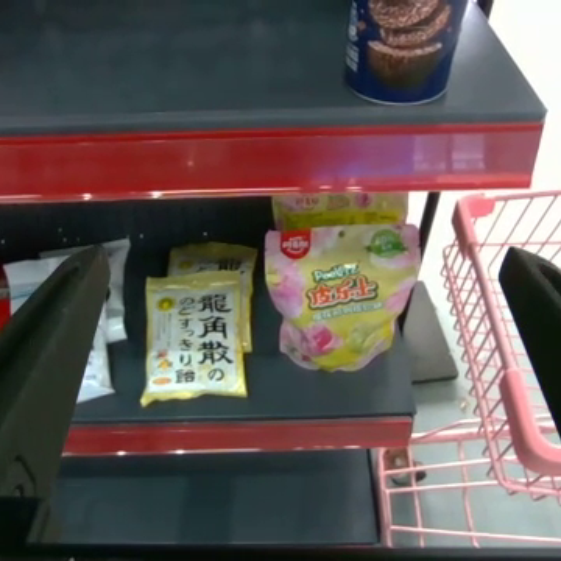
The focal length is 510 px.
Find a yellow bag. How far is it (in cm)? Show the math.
Position in the image: (194, 301)
Edge pixels: (186, 274), (193, 396)
Size in the image = sqrt((193 - 186)**2 + (396 - 274)**2) = 122 px
Actual size ~ 17.3 cm
Depth = focal length * actual size / size in the image = 510 * 17.3 / 122 = 72.3 cm
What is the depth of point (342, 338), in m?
0.653
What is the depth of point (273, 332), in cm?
73.8
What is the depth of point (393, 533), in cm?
99.6
